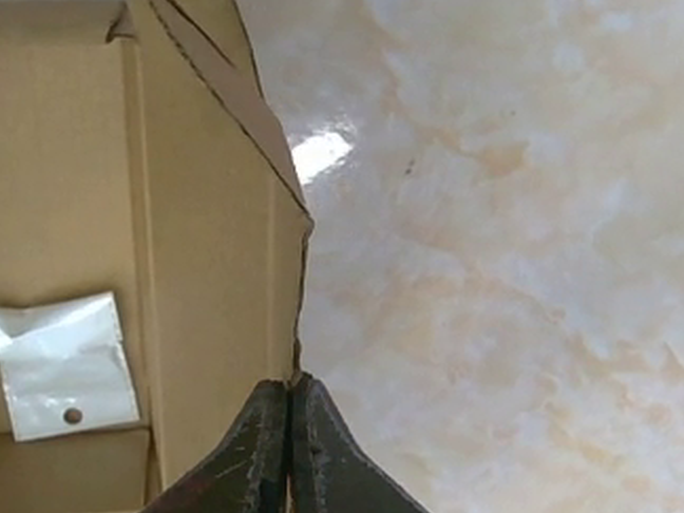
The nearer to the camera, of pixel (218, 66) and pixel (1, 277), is pixel (218, 66).
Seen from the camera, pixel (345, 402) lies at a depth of 366 millimetres.
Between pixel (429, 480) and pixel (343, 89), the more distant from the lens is pixel (429, 480).
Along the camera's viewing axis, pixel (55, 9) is 263 millimetres out.
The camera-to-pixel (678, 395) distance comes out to 395 millimetres.
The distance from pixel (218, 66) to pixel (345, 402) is 236 millimetres.
